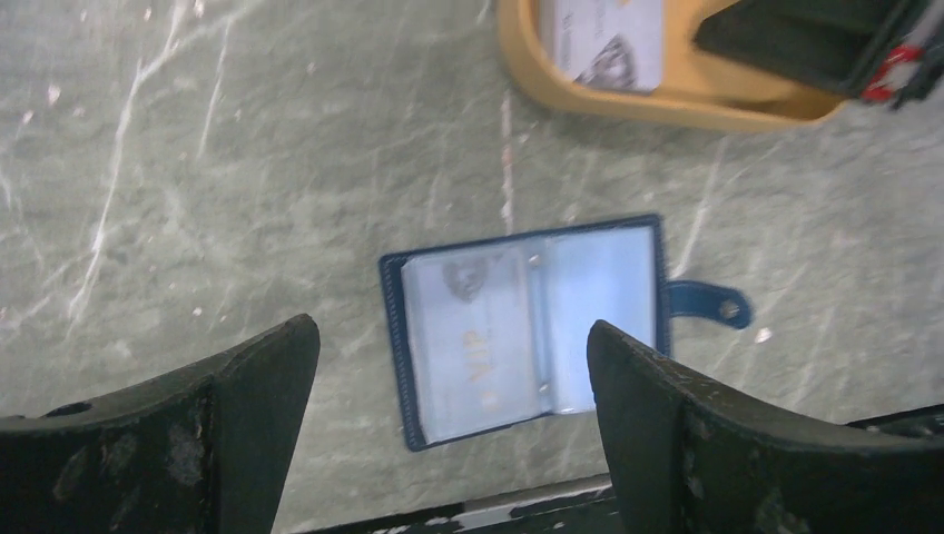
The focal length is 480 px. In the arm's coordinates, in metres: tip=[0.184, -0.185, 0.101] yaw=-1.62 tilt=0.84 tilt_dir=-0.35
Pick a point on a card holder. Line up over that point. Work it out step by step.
Card holder: pixel (497, 303)
Where the gripper would land: (403, 290)
Gap right in the image ≈ 0.047 m
Gap up in the image ≈ -0.008 m
Image right, in the arm's axes = (cos(yaw), sin(yaw)) = (cos(-1.62), sin(-1.62)) = (-0.049, -0.999)
Image up, in the arm's axes = (-sin(yaw), cos(yaw)) = (0.999, -0.049)
Move = gap right × image right + gap up × image up = 0.047 × (-0.049, -0.999) + (-0.008) × (0.999, -0.049) = (-0.010, -0.047) m
Goal = tip + move = (0.184, -0.185) + (-0.010, -0.047) = (0.174, -0.232) m
Distance to move = √((-0.010)² + (-0.047)²) = 0.048 m
Lined up before moving (within 0.02 m)? 0.048 ≥ 0.02, so no
